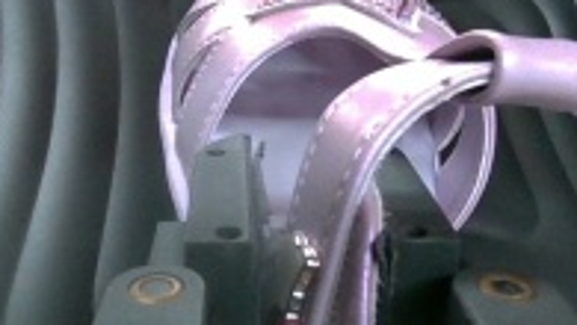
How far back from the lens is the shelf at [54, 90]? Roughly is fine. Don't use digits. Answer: seven inches
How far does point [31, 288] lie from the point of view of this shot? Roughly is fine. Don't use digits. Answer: six inches
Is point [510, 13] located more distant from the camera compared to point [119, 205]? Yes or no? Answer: yes
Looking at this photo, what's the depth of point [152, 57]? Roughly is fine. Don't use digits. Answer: eight inches
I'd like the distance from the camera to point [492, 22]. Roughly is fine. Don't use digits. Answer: eleven inches
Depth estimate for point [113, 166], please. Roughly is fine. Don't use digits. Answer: seven inches
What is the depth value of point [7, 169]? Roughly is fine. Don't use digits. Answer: seven inches
